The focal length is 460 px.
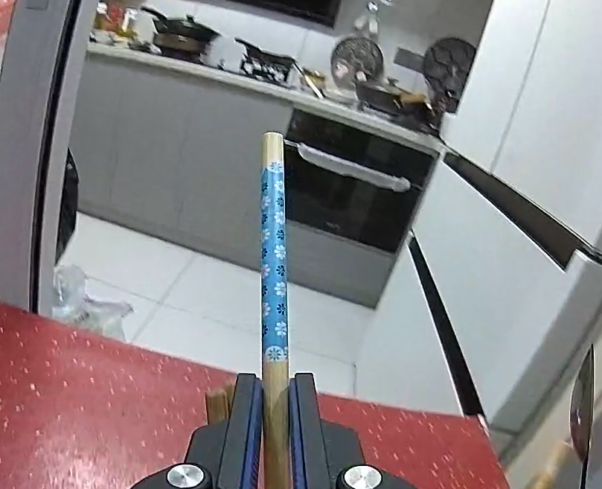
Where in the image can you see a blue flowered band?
(274, 252)

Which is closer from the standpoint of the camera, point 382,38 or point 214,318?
point 214,318

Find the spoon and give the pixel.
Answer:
(583, 416)

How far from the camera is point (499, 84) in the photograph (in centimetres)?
96.1

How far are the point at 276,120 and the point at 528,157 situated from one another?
47.49 inches

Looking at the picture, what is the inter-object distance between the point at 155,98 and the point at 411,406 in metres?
1.537

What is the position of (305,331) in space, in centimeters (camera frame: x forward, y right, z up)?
(169.3, 1.8, -32.4)

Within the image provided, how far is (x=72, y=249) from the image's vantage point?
5.520 ft

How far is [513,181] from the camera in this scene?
0.764 meters

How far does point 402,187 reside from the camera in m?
1.796

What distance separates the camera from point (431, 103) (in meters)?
2.086

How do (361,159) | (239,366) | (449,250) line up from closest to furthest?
(449,250), (239,366), (361,159)

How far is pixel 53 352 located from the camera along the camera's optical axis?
42.2 cm

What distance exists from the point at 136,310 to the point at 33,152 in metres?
1.151

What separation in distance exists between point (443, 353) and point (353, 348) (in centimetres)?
88.3

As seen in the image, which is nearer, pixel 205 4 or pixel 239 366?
pixel 239 366

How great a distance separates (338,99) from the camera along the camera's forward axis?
2.073m

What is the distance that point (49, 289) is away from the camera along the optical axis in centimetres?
51.6

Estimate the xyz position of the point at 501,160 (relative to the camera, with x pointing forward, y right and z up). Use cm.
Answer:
(84.5, 39.9, 17.0)

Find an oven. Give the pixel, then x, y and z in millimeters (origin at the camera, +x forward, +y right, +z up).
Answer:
[354,193], at (1855, 218, 209)
